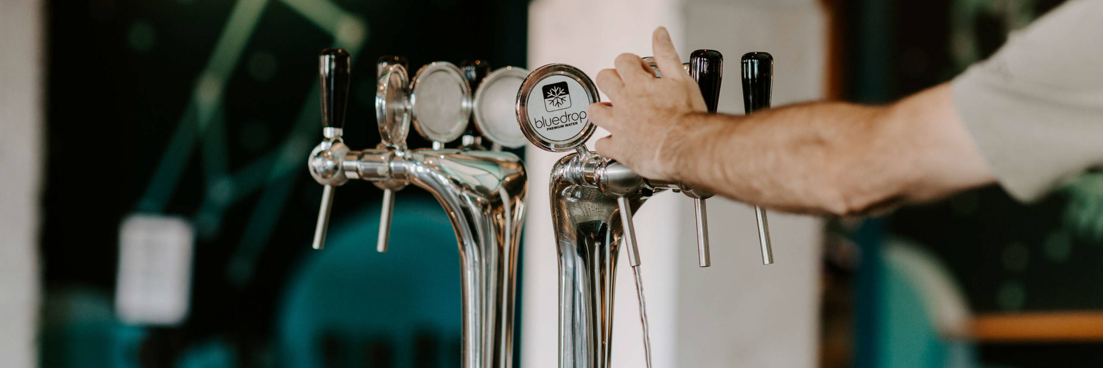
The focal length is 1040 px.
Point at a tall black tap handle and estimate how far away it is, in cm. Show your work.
Position in the image: (750, 105)
Endpoints: (755, 52), (765, 262)
Apparent size = √((765 - 755)² + (262 - 52)²) = 210 px
Actual size ≈ 19.1 cm
Depth = focal length × actual size / apparent size = 1040 × 19.1 / 210 = 94.6 cm
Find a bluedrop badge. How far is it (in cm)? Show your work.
Position in the image: (558, 108)
Endpoints: (557, 142), (560, 75)
Apparent size = √((560 - 557)² + (142 - 75)²) = 67 px
Actual size ≈ 6.2 cm
Depth = focal length × actual size / apparent size = 1040 × 6.2 / 67 = 96.2 cm
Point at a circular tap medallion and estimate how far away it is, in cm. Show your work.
Position in the image: (556, 107)
Endpoints: (555, 152), (558, 64)
Apparent size = √((558 - 555)² + (152 - 64)²) = 88 px
Actual size ≈ 8.1 cm
Depth = focal length × actual size / apparent size = 1040 × 8.1 / 88 = 95.7 cm
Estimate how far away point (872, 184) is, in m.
0.805
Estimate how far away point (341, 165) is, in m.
1.081
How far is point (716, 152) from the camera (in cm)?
88.2
